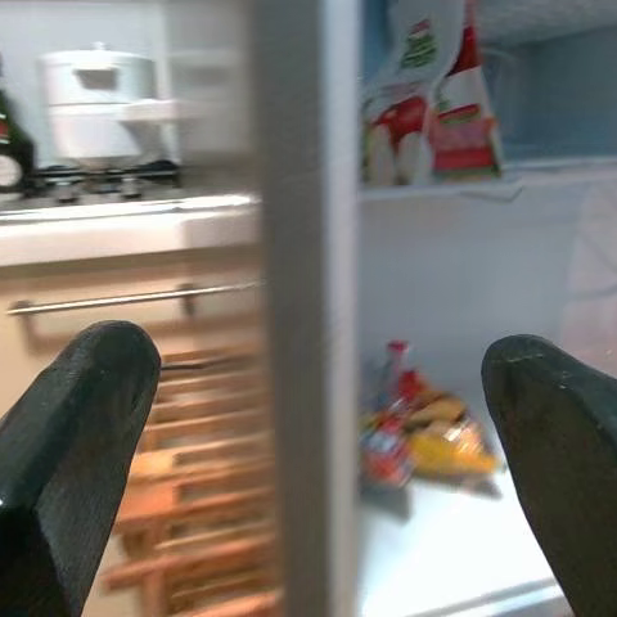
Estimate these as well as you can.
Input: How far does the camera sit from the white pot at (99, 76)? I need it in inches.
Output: The depth of the white pot at (99, 76) is 32.2 inches.
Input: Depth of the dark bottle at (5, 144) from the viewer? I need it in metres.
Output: The camera is separated from the dark bottle at (5, 144) by 0.886 metres.
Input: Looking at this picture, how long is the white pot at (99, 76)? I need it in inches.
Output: The estimated length of the white pot at (99, 76) is 6.7 inches.
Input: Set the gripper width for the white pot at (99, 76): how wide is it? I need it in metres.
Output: The span of the white pot at (99, 76) from edge to edge is 0.081 metres.
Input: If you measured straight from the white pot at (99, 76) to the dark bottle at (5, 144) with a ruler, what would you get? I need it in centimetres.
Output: The distance of the white pot at (99, 76) from the dark bottle at (5, 144) is about 21.4 centimetres.
